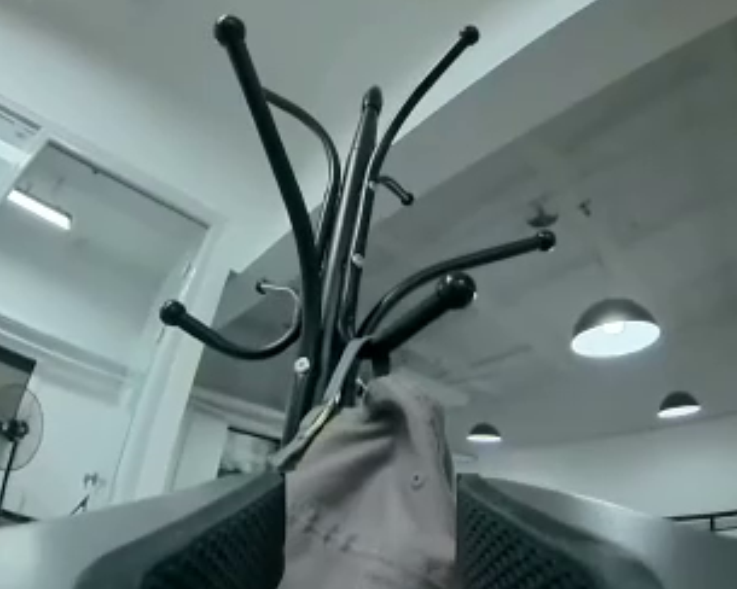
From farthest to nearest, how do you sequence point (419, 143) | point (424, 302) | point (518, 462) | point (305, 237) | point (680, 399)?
point (518, 462) > point (680, 399) > point (419, 143) > point (305, 237) > point (424, 302)

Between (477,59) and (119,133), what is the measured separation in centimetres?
168.3

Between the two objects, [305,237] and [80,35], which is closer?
[305,237]

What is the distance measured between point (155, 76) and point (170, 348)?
1.440 meters

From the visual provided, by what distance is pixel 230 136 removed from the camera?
1.890 m

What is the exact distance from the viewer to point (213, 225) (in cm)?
173.3

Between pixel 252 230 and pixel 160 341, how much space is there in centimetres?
72.0

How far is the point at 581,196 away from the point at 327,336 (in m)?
2.588

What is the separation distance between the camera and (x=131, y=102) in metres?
1.602

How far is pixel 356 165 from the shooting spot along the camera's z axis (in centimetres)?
38.3

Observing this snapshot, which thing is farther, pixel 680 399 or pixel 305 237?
pixel 680 399

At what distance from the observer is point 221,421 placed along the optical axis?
15.112ft

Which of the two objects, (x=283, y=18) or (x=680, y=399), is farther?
(x=680, y=399)

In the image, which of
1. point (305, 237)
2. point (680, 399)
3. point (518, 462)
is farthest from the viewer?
point (518, 462)

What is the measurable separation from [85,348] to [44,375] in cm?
59.3

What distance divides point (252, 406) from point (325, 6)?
176.36 inches

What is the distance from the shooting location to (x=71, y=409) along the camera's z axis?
3.110 m

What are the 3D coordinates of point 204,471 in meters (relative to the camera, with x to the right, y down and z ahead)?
(-2.181, 2.363, 4.318)

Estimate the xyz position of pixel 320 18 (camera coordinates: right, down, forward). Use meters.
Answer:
(-0.240, -1.398, 1.579)

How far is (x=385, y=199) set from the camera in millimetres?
1179

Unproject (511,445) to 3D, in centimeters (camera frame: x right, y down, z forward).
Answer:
(235.9, 249.1, 555.4)

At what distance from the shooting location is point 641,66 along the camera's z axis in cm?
66.5

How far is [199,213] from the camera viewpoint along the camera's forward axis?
170.1cm
